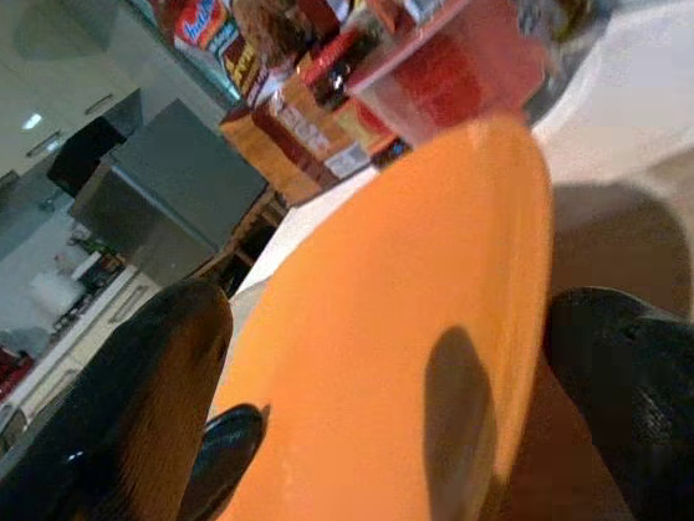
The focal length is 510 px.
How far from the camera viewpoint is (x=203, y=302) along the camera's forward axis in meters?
0.089

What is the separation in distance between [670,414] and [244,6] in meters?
0.437

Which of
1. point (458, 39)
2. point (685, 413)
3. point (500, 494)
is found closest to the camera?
point (685, 413)

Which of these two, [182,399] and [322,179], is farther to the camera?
[322,179]

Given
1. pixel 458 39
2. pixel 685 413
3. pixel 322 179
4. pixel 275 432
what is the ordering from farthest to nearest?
pixel 322 179, pixel 458 39, pixel 275 432, pixel 685 413

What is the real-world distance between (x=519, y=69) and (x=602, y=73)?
1.88 inches

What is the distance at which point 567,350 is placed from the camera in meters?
0.088

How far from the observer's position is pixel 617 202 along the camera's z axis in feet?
0.631

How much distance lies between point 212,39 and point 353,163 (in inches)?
6.88

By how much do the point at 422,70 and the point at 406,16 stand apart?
2.9 cm

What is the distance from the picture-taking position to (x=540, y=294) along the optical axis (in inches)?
3.86

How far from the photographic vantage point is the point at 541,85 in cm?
28.9

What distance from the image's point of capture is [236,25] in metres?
0.454

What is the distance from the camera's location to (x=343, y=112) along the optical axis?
396 mm

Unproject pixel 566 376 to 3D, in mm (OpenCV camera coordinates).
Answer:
(40, 21, 89)

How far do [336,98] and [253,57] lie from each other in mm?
128

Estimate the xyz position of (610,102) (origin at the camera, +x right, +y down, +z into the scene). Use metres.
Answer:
(0.135, -0.081, 0.253)

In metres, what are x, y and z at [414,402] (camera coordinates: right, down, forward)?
(0.019, 0.039, 0.136)

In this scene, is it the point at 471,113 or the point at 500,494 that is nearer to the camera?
the point at 500,494

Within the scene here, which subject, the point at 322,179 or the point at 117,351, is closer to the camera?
the point at 117,351

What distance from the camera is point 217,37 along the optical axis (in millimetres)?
461

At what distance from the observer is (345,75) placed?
14.88 inches

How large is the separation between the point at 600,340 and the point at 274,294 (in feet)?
0.721
